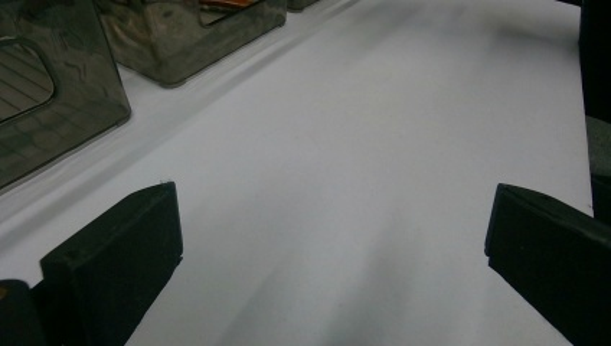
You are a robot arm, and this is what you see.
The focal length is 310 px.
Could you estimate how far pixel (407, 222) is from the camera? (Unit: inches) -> It's 6.4 in away.
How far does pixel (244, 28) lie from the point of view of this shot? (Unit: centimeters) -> Pixel (244, 28) sits about 25.1 cm away.
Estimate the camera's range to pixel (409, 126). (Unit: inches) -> Roughly 8.6 in.
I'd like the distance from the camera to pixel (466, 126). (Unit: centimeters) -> Approximately 22.4 cm.
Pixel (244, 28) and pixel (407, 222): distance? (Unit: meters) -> Estimated: 0.196 m.
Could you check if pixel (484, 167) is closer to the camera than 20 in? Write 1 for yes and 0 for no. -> 1
